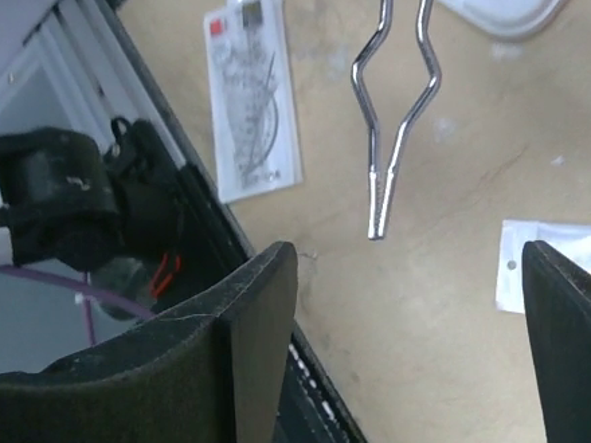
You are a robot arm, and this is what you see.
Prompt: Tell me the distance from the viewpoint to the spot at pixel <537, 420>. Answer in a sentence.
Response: In camera coordinates, the spot at pixel <537, 420> has a depth of 34.5 cm.

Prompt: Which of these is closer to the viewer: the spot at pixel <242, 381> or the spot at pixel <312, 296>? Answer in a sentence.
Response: Of the spot at pixel <242, 381> and the spot at pixel <312, 296>, the camera is closer to the spot at pixel <242, 381>.

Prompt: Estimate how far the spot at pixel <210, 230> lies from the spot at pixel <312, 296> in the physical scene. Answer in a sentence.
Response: The spot at pixel <312, 296> and the spot at pixel <210, 230> sit about 11.0 cm from each other.

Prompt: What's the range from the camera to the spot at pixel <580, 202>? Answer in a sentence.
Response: The camera sees the spot at pixel <580, 202> at a depth of 34.0 cm.

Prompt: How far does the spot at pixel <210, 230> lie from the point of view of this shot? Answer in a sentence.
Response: Measured from the camera, the spot at pixel <210, 230> is 50.6 cm away.

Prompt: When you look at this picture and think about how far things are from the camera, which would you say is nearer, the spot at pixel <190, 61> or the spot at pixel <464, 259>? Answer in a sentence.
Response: Of the two, the spot at pixel <190, 61> and the spot at pixel <464, 259>, the one nearest the camera is the spot at pixel <464, 259>.

